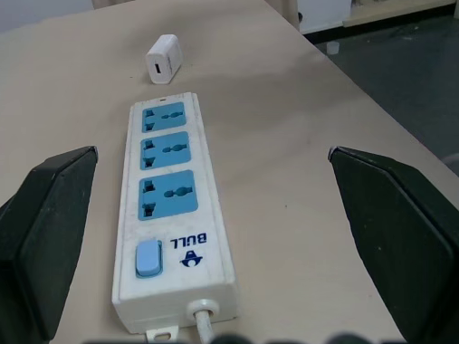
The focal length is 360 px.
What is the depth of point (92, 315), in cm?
18.9
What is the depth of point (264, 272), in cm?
19.0
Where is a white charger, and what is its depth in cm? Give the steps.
Location: (165, 56)
Endpoints: (151, 79), (177, 39)
Apparent size = √((177 - 151)² + (79 - 39)²) = 48 px
Actual size ≈ 5.1 cm
Depth = focal length × actual size / apparent size = 360 × 5.1 / 48 = 38.2 cm
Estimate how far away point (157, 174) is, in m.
0.21
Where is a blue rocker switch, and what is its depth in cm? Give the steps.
Location: (148, 251)
Endpoints: (148, 241), (148, 276)
Apparent size = 276 - 241 = 35 px
Actual size ≈ 1.6 cm
Depth = focal length × actual size / apparent size = 360 × 1.6 / 35 = 16.5 cm
